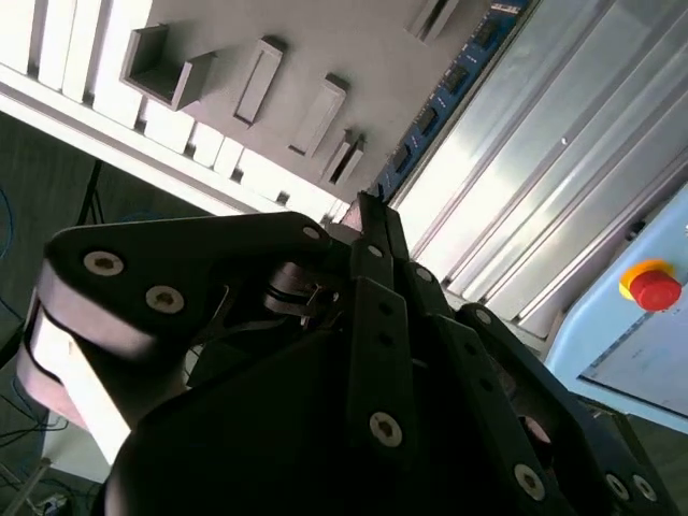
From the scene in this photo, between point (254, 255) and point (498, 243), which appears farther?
point (498, 243)

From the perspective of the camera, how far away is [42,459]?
6.075ft

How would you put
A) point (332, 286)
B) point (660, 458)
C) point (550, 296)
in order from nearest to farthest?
point (332, 286), point (550, 296), point (660, 458)

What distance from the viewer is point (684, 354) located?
35.8 centimetres

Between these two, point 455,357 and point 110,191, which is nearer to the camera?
point 455,357

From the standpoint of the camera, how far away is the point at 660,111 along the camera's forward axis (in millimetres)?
286

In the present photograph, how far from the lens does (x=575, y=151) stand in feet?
0.999

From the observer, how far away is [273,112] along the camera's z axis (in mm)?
298

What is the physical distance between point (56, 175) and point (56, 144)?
10.3cm

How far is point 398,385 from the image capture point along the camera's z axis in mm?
77

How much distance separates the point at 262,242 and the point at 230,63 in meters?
0.227

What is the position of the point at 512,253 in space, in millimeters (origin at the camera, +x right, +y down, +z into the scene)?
(140, -1, 351)

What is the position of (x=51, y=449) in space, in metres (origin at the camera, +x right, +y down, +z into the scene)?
(-1.263, 0.846, 1.823)

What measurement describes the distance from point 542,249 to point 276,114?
23.5 centimetres

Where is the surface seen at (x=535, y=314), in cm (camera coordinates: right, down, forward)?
(17.4, 5.4, 38.2)

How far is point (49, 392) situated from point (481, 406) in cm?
8.5

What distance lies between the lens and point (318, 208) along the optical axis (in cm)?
34.3

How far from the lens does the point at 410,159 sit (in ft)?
0.537

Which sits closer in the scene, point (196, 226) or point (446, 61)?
point (196, 226)

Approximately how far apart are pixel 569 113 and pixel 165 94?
27.0cm

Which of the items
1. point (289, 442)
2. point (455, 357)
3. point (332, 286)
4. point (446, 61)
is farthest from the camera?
point (446, 61)

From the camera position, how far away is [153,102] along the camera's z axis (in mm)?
309

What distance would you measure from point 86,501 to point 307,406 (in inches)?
106.11
